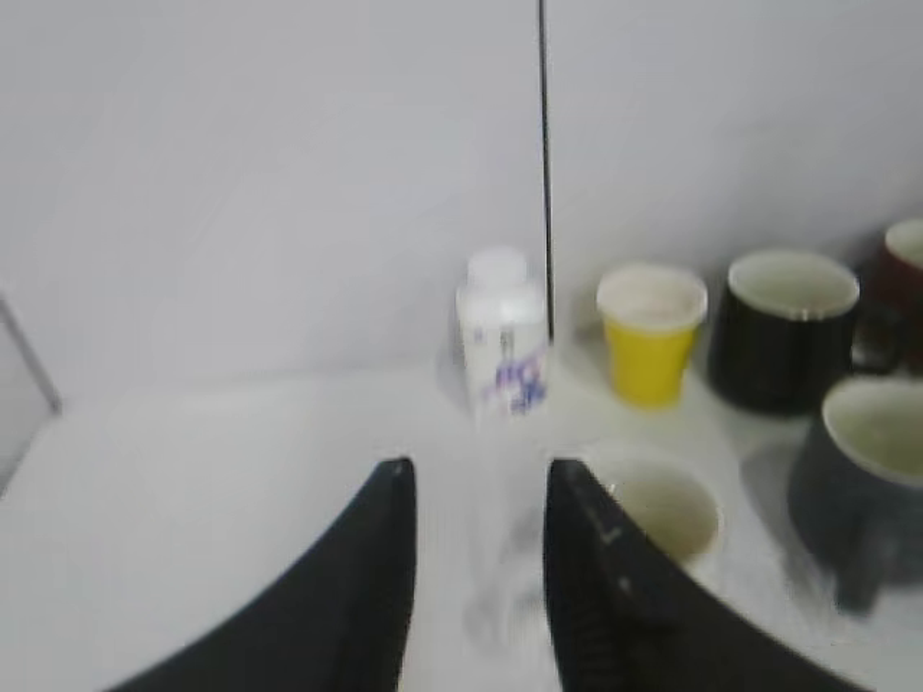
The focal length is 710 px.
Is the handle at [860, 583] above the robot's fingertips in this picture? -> Nope.
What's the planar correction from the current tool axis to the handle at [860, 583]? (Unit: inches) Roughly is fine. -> Right: 7 in / down: 7 in.
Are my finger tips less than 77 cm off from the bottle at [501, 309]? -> Yep.
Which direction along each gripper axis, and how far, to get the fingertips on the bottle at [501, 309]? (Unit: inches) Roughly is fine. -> Right: 1 in / down: 3 in / forward: 13 in.
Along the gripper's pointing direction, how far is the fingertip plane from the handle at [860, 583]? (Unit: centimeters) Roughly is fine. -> Approximately 18 cm.
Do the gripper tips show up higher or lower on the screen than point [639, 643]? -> Higher.
